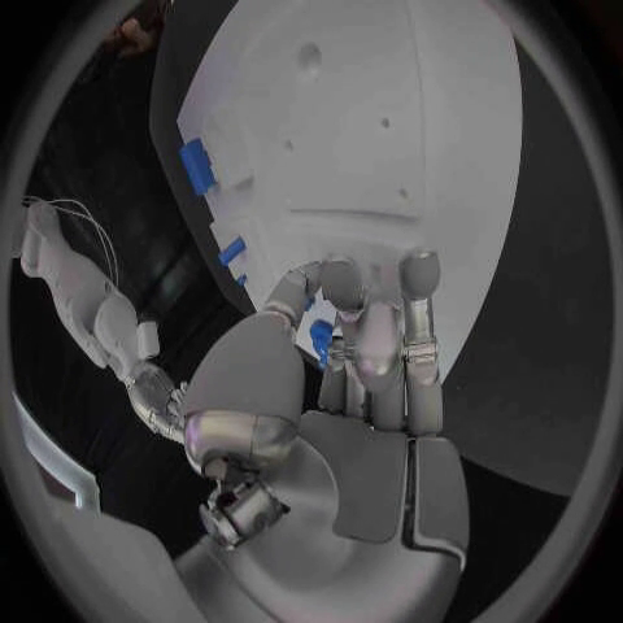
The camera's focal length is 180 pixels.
Does the surface at (387, 252) lie farther from the camera than the surface at (264, 179)?
Answer:
No
Checking: how far is the surface at (374, 143) from my camera right now? In centimeters, please.
Answer:
7.2 cm
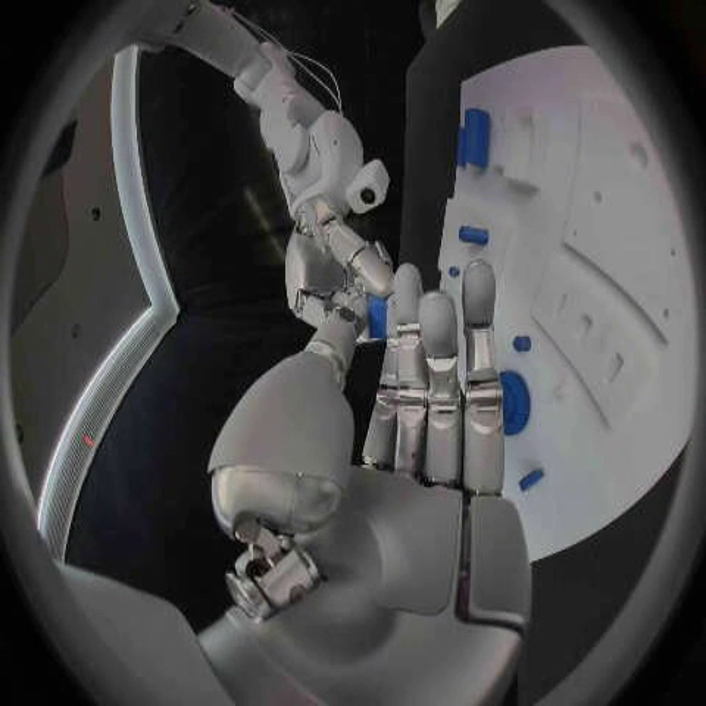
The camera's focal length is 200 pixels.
Does the surface at (280, 328) lie farther from the camera than the surface at (206, 368)?
Answer:
Yes
Checking: how far is the surface at (475, 161) from my camera right now? In centimeters, please.
Answer:
16.8 cm
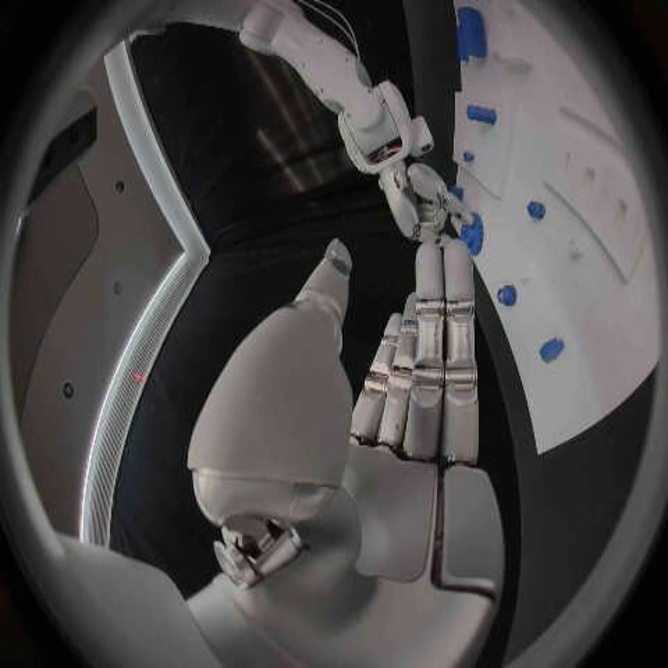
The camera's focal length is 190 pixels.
Checking: how far is the surface at (299, 265) from my camera right now? In centimeters, please.
Answer:
106.8 cm
